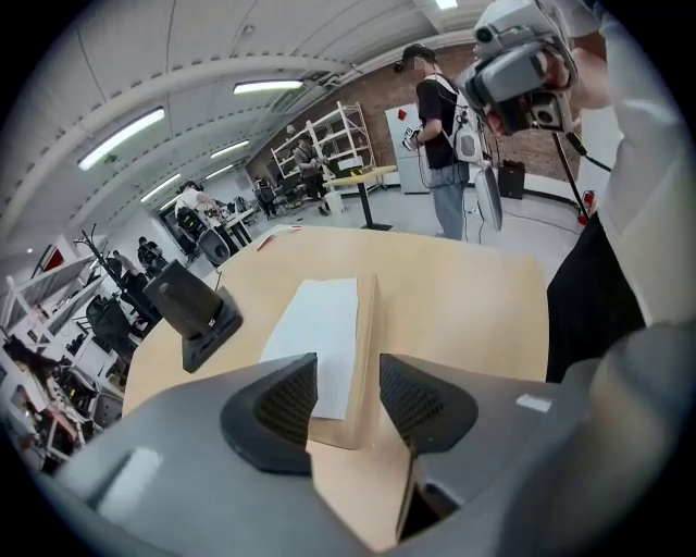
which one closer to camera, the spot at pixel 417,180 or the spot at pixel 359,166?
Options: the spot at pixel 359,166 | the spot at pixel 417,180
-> the spot at pixel 359,166
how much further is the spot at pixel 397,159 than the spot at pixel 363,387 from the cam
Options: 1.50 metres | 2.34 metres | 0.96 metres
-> 2.34 metres
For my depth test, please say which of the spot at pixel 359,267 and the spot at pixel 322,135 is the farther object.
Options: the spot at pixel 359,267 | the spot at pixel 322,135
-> the spot at pixel 322,135
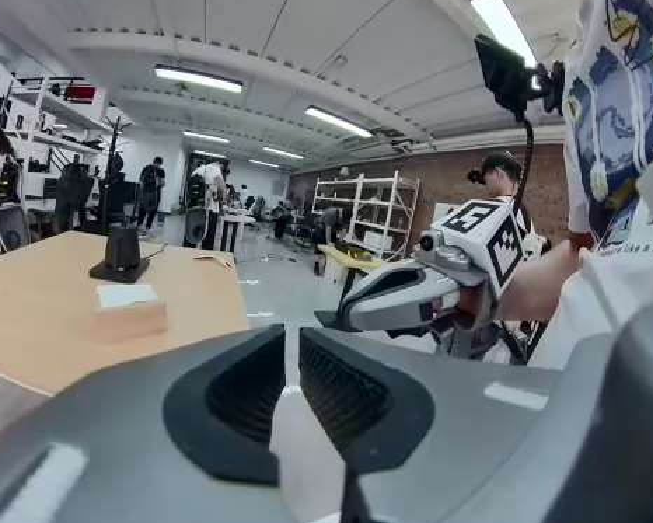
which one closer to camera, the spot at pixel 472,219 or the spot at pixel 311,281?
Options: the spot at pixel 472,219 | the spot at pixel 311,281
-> the spot at pixel 472,219
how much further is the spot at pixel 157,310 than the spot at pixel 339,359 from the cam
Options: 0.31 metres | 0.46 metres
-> 0.31 metres
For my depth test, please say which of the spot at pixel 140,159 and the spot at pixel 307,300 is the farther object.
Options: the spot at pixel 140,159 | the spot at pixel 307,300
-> the spot at pixel 140,159
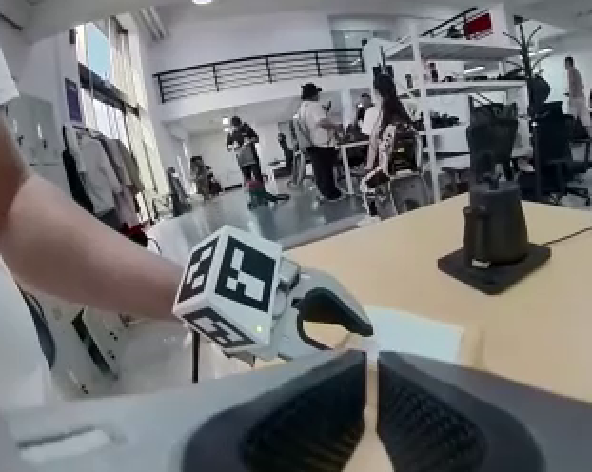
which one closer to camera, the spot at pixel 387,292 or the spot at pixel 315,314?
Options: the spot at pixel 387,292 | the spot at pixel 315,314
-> the spot at pixel 315,314
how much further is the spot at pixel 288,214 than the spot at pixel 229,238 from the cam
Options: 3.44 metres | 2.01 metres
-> 3.44 metres
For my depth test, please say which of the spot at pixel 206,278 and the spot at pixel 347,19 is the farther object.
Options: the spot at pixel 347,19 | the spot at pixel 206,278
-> the spot at pixel 347,19
